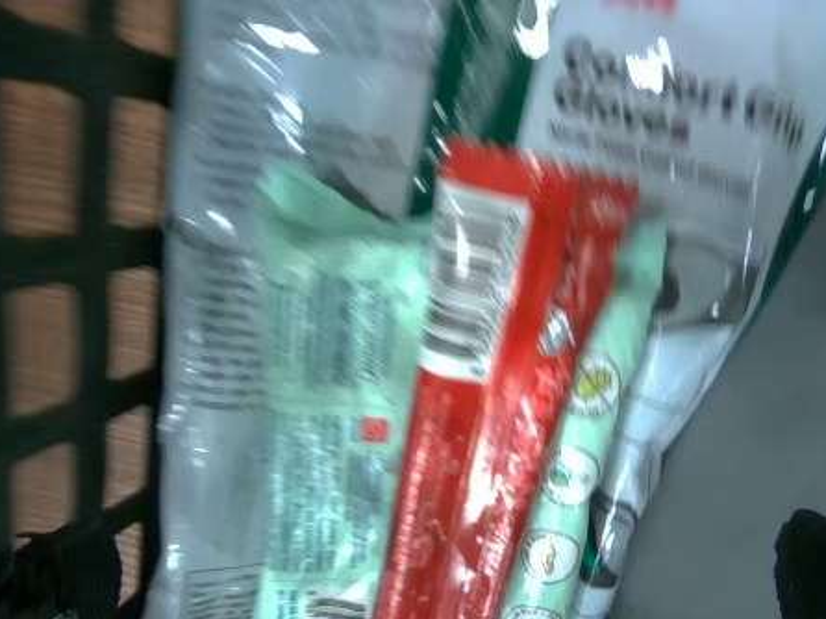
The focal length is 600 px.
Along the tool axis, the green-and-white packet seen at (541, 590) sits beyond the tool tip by 2 cm.
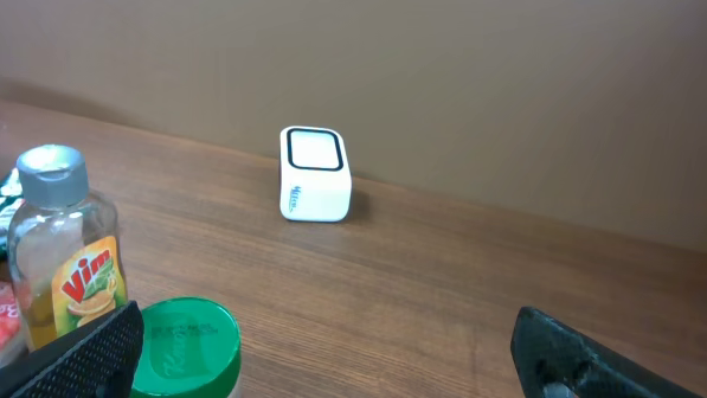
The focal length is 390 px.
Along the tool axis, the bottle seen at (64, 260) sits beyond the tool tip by 10 cm.
